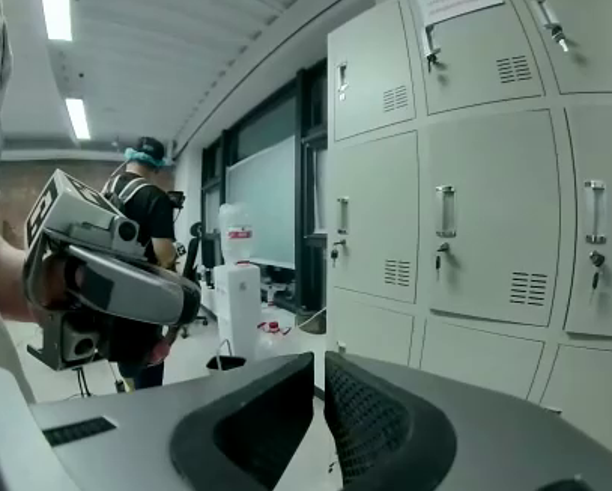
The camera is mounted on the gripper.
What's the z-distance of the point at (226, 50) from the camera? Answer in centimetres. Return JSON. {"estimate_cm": 184.7}
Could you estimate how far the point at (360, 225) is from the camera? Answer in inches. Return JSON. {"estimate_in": 24.8}
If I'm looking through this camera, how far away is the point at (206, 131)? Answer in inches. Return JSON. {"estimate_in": 130.1}
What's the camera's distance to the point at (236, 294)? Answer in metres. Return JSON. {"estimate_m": 1.717}
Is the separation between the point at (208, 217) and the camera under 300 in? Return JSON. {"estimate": true}
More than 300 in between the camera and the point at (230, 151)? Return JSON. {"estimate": false}
